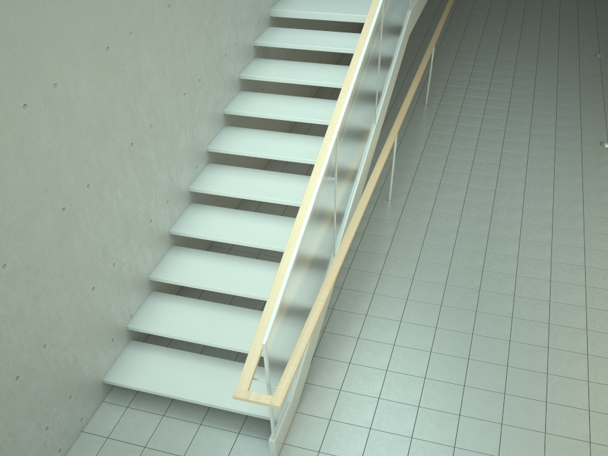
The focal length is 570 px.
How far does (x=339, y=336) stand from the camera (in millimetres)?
5088

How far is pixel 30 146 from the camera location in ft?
12.0

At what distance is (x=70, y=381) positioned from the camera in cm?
408

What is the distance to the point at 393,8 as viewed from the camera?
5903mm

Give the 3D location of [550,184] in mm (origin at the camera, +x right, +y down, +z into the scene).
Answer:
(2909, -480, 7210)

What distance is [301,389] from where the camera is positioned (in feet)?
14.6

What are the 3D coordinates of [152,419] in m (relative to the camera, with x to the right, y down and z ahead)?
(-1.21, 1.47, 4.32)

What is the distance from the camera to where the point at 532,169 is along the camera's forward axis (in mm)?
7511

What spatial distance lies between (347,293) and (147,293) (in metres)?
1.87

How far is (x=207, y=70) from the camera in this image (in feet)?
19.3

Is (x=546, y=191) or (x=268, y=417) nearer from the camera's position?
(x=268, y=417)

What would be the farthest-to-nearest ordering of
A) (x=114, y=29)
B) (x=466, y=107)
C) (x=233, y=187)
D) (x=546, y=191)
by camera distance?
(x=466, y=107) → (x=546, y=191) → (x=233, y=187) → (x=114, y=29)

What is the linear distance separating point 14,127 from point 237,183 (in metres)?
2.43

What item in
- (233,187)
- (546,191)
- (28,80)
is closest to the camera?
(28,80)

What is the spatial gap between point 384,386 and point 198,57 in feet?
10.9

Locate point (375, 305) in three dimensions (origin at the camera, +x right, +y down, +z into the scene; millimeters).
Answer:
(675, 710, 5435)

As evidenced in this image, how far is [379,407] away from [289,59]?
5.17 metres

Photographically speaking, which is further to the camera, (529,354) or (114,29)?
(529,354)

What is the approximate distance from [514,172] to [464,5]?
662 centimetres

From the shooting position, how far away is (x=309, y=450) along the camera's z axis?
4039mm

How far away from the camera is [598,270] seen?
5812 mm

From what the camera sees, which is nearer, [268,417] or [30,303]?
[30,303]

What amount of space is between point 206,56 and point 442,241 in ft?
9.49
